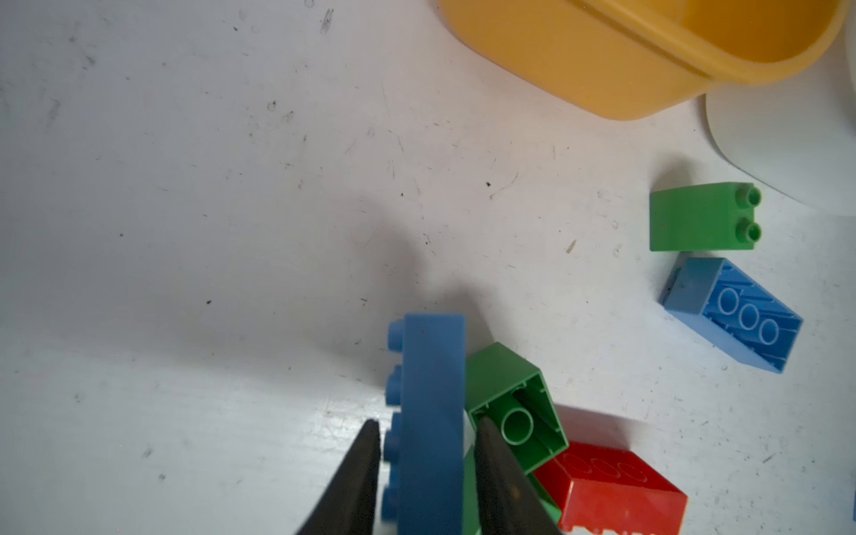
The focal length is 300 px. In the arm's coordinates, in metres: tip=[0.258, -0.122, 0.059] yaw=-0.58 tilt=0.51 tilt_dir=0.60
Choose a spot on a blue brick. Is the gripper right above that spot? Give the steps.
Blue brick: pixel (714, 299)
Spot straight below the gripper: (401, 373)
Error right in the image: about 0.161 m
Error up in the image: about 0.032 m
Image right, in the arm's axes = (cos(yaw), sin(yaw)) = (cos(-0.58), sin(-0.58)) = (0.836, -0.548)
Image up, in the arm's axes = (-sin(yaw), cos(yaw)) = (0.548, 0.836)
Move = error right * image right + error up * image up = 0.161 * (0.836, -0.548) + 0.032 * (0.548, 0.836) = (0.152, -0.061) m
Goal = tip + move = (0.258, -0.122) + (0.152, -0.061) = (0.410, -0.183) m
Length of the move = sqrt(0.152^2 + (-0.061)^2) = 0.164 m
Lined up (within 0.02 m)? 0.164 >= 0.02, so no
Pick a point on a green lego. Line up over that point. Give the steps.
Green lego: pixel (702, 218)
Spot straight below the gripper: (401, 373)
Error right in the image: about 0.151 m
Error up in the image: about 0.071 m
Image right, in the arm's axes = (cos(yaw), sin(yaw)) = (cos(-0.58), sin(-0.58)) = (0.836, -0.548)
Image up, in the arm's axes = (-sin(yaw), cos(yaw)) = (0.548, 0.836)
Move = error right * image right + error up * image up = 0.151 * (0.836, -0.548) + 0.071 * (0.548, 0.836) = (0.165, -0.023) m
Goal = tip + move = (0.258, -0.122) + (0.165, -0.023) = (0.423, -0.145) m
Length of the move = sqrt(0.165^2 + (-0.023)^2) = 0.167 m
Lined up to begin with (within 0.02 m)? 0.167 >= 0.02, so no
